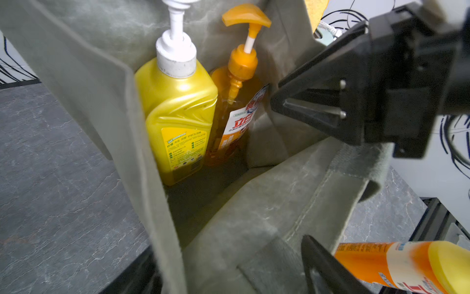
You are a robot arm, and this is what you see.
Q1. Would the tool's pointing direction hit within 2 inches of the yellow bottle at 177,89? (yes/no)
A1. No.

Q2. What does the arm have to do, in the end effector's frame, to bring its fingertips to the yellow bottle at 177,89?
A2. 2.1 inches to the left, 2.6 inches up, 3.9 inches forward.

